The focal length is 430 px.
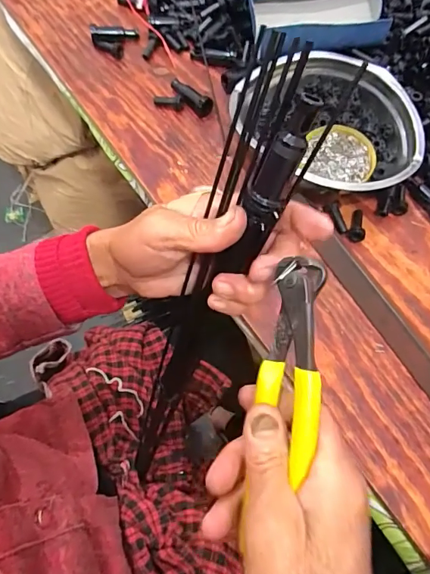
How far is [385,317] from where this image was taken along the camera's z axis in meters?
0.437

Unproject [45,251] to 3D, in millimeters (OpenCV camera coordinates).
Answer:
(-127, -27, 322)

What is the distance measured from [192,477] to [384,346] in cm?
30.2

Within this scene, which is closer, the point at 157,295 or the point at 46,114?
the point at 157,295

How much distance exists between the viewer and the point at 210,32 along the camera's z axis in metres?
0.601

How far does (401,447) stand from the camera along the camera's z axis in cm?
39.6

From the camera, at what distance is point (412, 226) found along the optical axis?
49.5cm

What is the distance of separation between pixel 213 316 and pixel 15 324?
457 mm

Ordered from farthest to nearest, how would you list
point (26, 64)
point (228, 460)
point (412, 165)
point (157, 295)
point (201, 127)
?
point (26, 64)
point (201, 127)
point (412, 165)
point (157, 295)
point (228, 460)

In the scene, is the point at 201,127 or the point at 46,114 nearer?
the point at 201,127

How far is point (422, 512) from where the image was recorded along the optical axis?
1.228 ft

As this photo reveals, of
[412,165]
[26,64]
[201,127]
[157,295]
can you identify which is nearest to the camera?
[157,295]

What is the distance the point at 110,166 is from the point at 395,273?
71.8cm

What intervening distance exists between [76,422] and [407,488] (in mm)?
361

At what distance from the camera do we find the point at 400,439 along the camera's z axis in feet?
1.310

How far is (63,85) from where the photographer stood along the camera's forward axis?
1.957ft

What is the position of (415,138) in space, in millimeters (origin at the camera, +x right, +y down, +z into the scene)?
(223, -166, 468)

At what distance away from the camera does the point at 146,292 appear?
12.33 inches

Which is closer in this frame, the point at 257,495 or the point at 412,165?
the point at 257,495

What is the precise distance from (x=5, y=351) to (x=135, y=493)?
0.217 meters

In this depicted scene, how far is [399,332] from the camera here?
430 millimetres

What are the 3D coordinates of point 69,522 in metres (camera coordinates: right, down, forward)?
(-0.099, 0.160, 0.299)

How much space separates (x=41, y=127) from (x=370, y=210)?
2.557 ft
